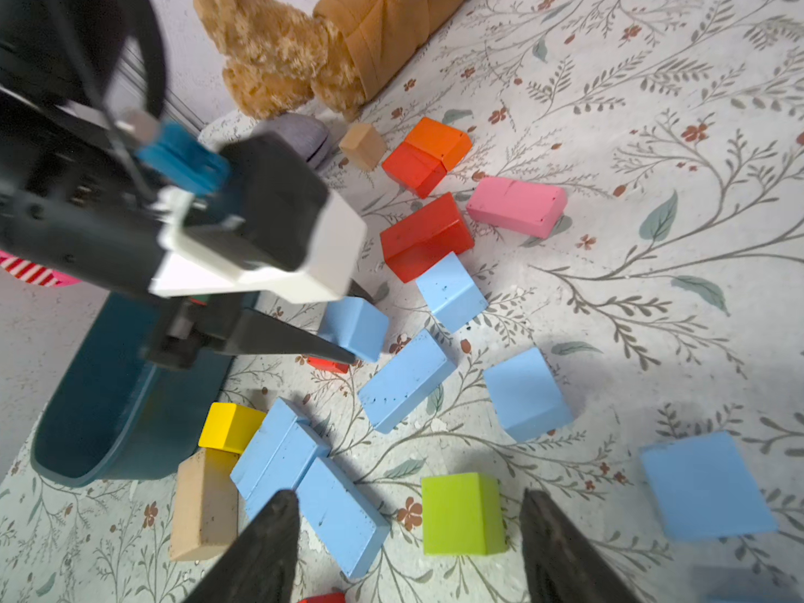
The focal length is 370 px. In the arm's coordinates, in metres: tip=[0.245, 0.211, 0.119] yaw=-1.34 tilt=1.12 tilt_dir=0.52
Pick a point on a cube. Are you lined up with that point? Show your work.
Cube: pixel (532, 410)
Going straight down, the gripper lands at: (527, 536)
Offset right in the picture ≈ 0.018 m
Offset up in the picture ≈ 0.045 m
Picture right, in the arm's axes = (cos(yaw), sin(yaw)) = (cos(-1.34), sin(-1.34)) = (0.229, -0.973)
Picture up, in the arm's axes = (-sin(yaw), cos(yaw)) = (0.973, 0.229)
Move = offset right × picture right + offset up × picture up = 0.018 × (0.229, -0.973) + 0.045 × (0.973, 0.229) = (0.048, -0.007) m
Goal = tip + move = (0.245, 0.211) + (0.048, -0.007) = (0.293, 0.204) m
Length of the move = √(0.048² + (-0.007)²) = 0.049 m
Lined up (within 0.02 m)? 0.049 ≥ 0.02, so no
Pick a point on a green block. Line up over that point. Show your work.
Green block: pixel (463, 528)
Going straight down, the gripper lands at: (527, 536)
Offset right in the picture ≈ -0.020 m
Offset up in the picture ≈ 0.003 m
Picture right, in the arm's axes = (cos(yaw), sin(yaw)) = (cos(-1.34), sin(-1.34)) = (0.229, -0.973)
Picture up, in the arm's axes = (-sin(yaw), cos(yaw)) = (0.973, 0.229)
Move = offset right × picture right + offset up × picture up = -0.020 × (0.229, -0.973) + 0.003 × (0.973, 0.229) = (-0.002, 0.020) m
Goal = tip + move = (0.245, 0.211) + (-0.002, 0.020) = (0.243, 0.231) m
Length of the move = √((-0.002)² + 0.020²) = 0.02010 m
Lined up to begin with (within 0.02 m)? 0.02010 ≥ 0.02, so no
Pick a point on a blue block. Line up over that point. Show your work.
Blue block: pixel (703, 484)
Going straight down, the gripper lands at: (527, 536)
Offset right in the picture ≈ 0.071 m
Offset up in the picture ≈ 0.013 m
Picture right, in the arm's axes = (cos(yaw), sin(yaw)) = (cos(-1.34), sin(-1.34)) = (0.229, -0.973)
Picture up, in the arm's axes = (-sin(yaw), cos(yaw)) = (0.973, 0.229)
Move = offset right × picture right + offset up × picture up = 0.071 × (0.229, -0.973) + 0.013 × (0.973, 0.229) = (0.029, -0.066) m
Goal = tip + move = (0.245, 0.211) + (0.029, -0.066) = (0.274, 0.145) m
Length of the move = √(0.029² + (-0.066)²) = 0.072 m
Lined up to begin with (within 0.02 m)? 0.072 ≥ 0.02, so no
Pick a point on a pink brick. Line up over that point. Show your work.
Pink brick: pixel (518, 205)
Going straight down, the gripper lands at: (527, 536)
Offset right in the picture ≈ 0.027 m (measured parallel to the ground, though from here the point appears left of the landing spot)
Offset up in the picture ≈ 0.173 m
Picture right, in the arm's axes = (cos(yaw), sin(yaw)) = (cos(-1.34), sin(-1.34)) = (0.229, -0.973)
Picture up, in the arm's axes = (-sin(yaw), cos(yaw)) = (0.973, 0.229)
Move = offset right × picture right + offset up × picture up = 0.027 × (0.229, -0.973) + 0.173 × (0.973, 0.229) = (0.175, 0.013) m
Goal = tip + move = (0.245, 0.211) + (0.175, 0.013) = (0.420, 0.224) m
Length of the move = √(0.175² + 0.013²) = 0.175 m
Lined up to begin with (within 0.02 m)? 0.175 ≥ 0.02, so no
